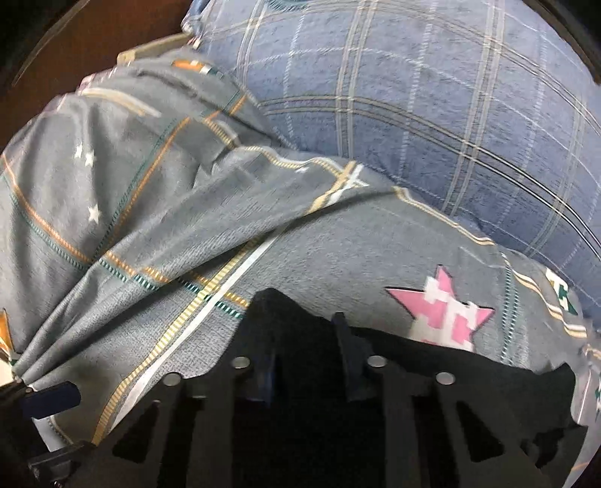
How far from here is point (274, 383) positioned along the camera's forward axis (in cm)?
7.1

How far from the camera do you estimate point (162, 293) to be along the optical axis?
0.474 ft

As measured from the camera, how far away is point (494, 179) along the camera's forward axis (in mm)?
191

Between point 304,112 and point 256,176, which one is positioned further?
point 304,112

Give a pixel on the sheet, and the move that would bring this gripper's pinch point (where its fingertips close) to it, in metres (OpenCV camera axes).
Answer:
[188, 225], offset (-0.102, -0.065, 0.049)

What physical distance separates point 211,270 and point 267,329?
0.087 meters

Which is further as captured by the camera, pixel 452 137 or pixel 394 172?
pixel 394 172

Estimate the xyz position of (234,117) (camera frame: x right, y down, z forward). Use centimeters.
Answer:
(-9.1, -18.1, 24.6)

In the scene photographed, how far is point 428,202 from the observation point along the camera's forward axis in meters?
0.254

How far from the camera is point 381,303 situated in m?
0.152

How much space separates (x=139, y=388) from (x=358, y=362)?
0.136 m

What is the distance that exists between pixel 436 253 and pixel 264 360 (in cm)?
17.7

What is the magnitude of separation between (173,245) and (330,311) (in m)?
0.126

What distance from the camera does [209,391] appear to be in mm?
59

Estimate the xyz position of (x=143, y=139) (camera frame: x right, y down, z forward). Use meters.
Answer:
(-0.167, -0.122, 0.170)

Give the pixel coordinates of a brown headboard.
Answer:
[94, 38]

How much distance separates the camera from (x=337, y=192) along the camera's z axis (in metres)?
0.200

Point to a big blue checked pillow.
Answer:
(413,94)

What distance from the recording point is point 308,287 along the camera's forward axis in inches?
6.20

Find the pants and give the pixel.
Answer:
(470, 383)

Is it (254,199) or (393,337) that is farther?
(254,199)
